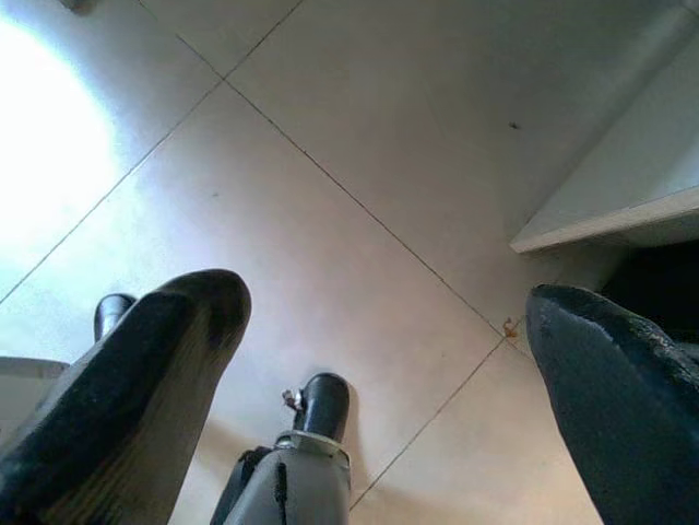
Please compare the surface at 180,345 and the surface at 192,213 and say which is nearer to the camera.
surface at 180,345
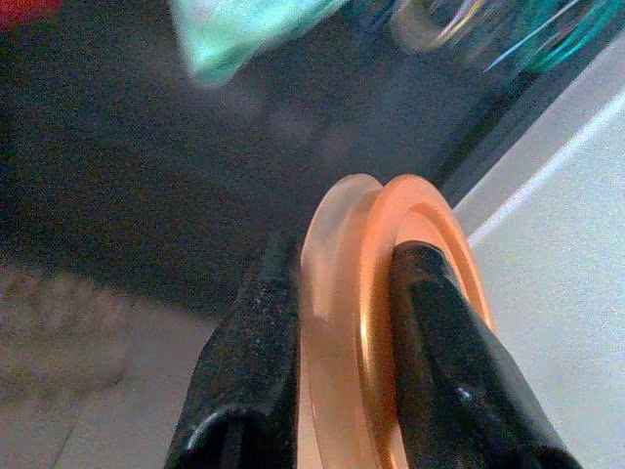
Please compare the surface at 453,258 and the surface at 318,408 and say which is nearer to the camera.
surface at 318,408
